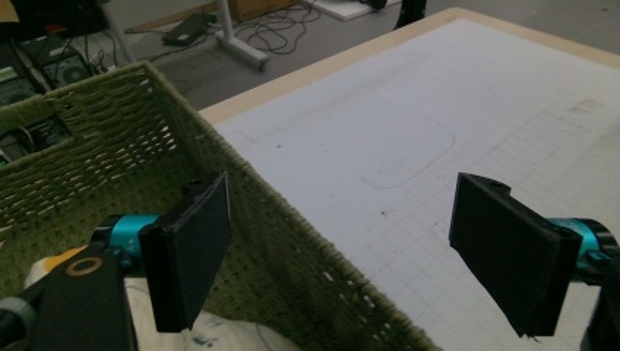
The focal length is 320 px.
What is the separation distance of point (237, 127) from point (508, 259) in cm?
38.9

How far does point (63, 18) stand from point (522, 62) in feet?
8.484

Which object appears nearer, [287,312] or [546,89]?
[287,312]

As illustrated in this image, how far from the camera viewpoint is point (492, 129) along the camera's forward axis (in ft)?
1.344

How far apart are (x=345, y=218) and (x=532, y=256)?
0.833ft

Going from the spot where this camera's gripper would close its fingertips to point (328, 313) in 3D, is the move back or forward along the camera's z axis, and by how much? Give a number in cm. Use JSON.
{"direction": "forward", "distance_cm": 10.0}

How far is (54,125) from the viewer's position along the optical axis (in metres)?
1.243

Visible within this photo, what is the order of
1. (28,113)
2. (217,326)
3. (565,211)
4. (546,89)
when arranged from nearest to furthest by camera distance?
(217,326) → (28,113) → (565,211) → (546,89)

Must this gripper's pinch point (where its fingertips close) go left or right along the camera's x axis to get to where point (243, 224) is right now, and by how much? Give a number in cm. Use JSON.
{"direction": "left", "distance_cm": 6.9}

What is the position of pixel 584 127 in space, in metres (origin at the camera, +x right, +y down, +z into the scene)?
(0.355, -0.062, 0.408)

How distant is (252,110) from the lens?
0.454 metres

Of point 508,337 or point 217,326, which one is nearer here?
point 217,326

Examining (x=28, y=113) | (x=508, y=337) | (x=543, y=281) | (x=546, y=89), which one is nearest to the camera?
(x=543, y=281)

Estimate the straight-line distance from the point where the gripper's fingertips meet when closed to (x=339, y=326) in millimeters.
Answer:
134

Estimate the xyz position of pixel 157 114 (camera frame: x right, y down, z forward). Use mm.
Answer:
(-169, -67, 348)

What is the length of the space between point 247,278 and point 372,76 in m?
0.372

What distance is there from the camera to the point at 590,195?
13.11 inches

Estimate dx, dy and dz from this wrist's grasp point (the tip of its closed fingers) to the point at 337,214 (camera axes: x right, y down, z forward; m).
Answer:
(0.018, 0.032, 0.212)

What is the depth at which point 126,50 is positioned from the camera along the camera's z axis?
1583 mm

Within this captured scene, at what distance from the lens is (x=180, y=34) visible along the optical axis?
81.19 inches

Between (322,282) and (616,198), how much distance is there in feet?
1.129

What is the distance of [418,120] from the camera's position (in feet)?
1.399

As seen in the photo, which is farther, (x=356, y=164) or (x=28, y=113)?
(x=356, y=164)

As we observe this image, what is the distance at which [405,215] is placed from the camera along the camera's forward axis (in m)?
0.321

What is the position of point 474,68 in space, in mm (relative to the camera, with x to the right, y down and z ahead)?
(270, -177, 518)

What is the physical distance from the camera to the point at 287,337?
0.240 m

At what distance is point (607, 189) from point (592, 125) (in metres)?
0.120
